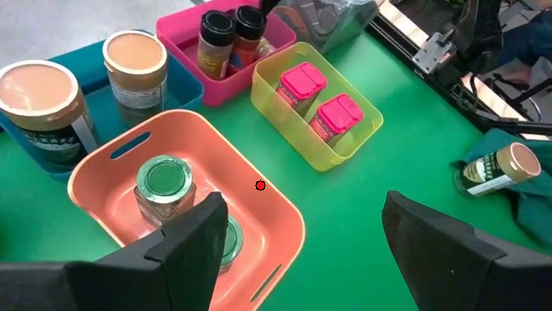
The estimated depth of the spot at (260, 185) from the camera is 12.2 inches.
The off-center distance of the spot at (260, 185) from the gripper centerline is 1.2 inches left.
